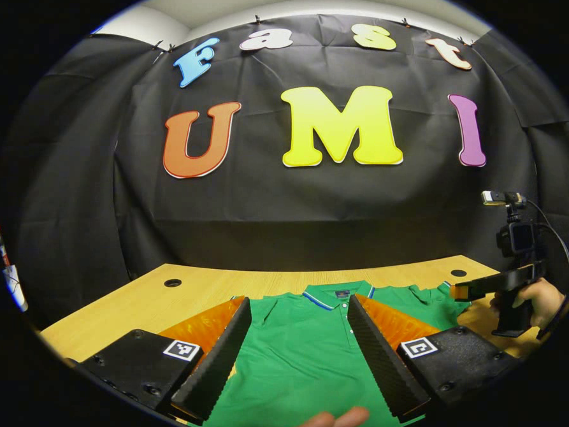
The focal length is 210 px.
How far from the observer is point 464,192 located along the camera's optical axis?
0.427m

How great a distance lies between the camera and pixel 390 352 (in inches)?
2.40

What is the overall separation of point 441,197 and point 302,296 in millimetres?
487

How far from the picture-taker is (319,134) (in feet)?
1.762

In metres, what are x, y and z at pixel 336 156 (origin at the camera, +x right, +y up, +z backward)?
(0.140, 0.179, -0.528)

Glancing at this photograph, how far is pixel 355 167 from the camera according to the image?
51.8 cm

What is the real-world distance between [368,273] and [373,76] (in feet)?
2.372

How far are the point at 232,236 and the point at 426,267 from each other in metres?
0.582

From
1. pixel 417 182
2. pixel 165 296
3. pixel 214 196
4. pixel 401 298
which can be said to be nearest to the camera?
pixel 401 298

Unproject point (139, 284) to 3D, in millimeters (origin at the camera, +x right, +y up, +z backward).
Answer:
(-416, -222, -436)

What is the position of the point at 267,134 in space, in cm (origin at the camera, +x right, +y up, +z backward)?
(-5.3, 26.7, -56.8)

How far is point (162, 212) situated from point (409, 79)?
0.982 m

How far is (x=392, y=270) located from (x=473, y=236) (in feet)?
1.013

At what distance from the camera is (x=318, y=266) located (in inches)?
22.29

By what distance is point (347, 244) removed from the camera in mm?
540

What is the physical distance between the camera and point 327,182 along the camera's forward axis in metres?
0.532

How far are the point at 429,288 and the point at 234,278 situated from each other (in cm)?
50.8

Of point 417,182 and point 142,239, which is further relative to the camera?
point 142,239

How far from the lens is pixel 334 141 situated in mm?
528

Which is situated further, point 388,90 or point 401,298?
point 388,90

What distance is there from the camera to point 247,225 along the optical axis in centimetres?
56.6

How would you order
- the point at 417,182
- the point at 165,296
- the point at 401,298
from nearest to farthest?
the point at 401,298 < the point at 165,296 < the point at 417,182

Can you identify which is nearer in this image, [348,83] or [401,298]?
[401,298]
